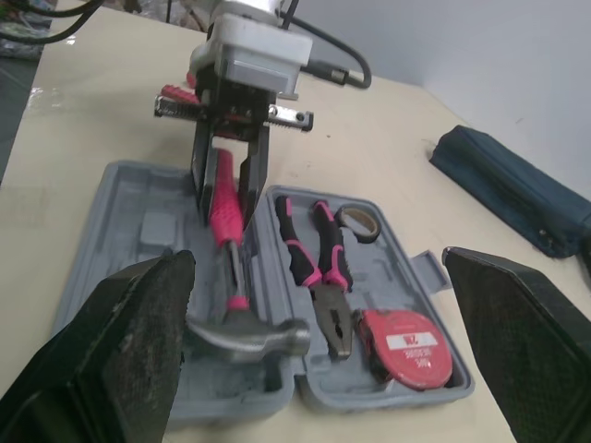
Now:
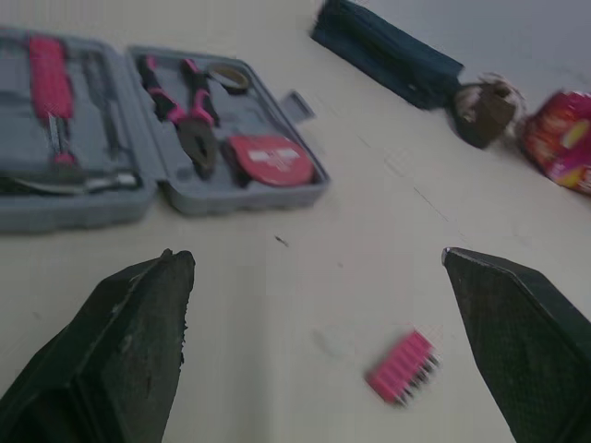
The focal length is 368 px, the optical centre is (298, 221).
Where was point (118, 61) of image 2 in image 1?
[261, 206]
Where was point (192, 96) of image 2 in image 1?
[325, 248]
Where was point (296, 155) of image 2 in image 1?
[435, 343]
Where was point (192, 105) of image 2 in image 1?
[327, 264]
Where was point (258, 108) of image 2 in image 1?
[386, 261]
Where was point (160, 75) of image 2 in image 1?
[296, 219]
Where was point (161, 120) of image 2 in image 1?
[298, 285]
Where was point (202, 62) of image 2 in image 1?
[335, 203]
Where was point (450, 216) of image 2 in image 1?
out of view
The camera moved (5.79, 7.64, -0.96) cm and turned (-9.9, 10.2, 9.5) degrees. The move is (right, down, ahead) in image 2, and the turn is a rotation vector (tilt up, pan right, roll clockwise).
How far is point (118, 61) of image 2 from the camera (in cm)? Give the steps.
Same point in image 1: (261, 206)
Lens distortion: small
With the camera's turn undone = (261, 206) rotated by (9.9, -10.2, -9.5) degrees = (184, 152)
Disparity in y = 152 - 61 = 91 px
Pixels from centre = 152 - 221 = -69 px
Depth = (focal length * move down - pixels from centre * move ahead) / disparity = (368 * 7.64 - (-69) * (-0.96)) / 91 = (2811.52 - 66.24) / 91 = 2745.28 / 91 = 30.2 cm
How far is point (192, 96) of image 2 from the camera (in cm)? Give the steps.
Same point in image 1: (325, 248)
Lens distortion: small
With the camera's turn undone = (325, 248) rotated by (9.9, -10.2, -9.5) degrees = (258, 185)
Disparity in y = 185 - 96 = 89 px
Pixels from centre = 185 - 221 = -36 px
Depth = (focal length * move down - pixels from centre * move ahead) / disparity = (368 * 7.64 - (-36) * (-0.96)) / 89 = (2811.52 - 34.56) / 89 = 2776.96 / 89 = 31.2 cm
